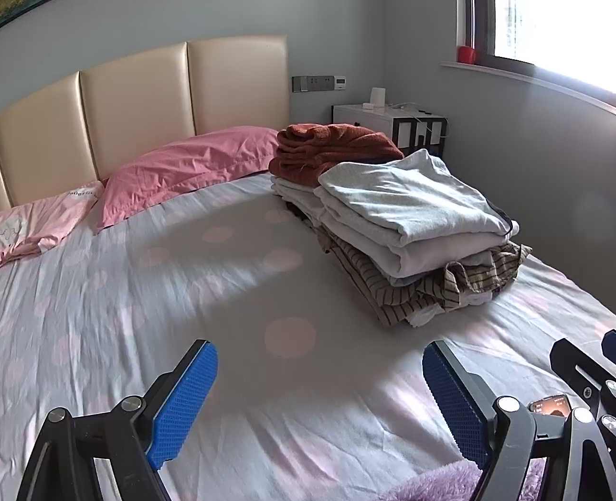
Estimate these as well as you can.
Q: From the camera's point of view, how much farther is point (368, 59) than point (497, 220)?
A: Point (368, 59) is farther by 1.090 m.
Q: How far is point (302, 309) from where the picture was taken?
A: It's about 0.431 m away.
Q: For point (76, 213) and point (176, 378), which is farther from the camera?
A: Point (76, 213) is deeper.
Q: Which is further off, point (165, 398) or point (217, 281)?
A: Looks like point (217, 281).
Q: Between point (497, 220) and point (217, 281), what's the distance?
A: About 0.464 m apart.
Q: Based on this photo, what's the distance between point (368, 59) and point (165, 398)?
A: 1.862 m
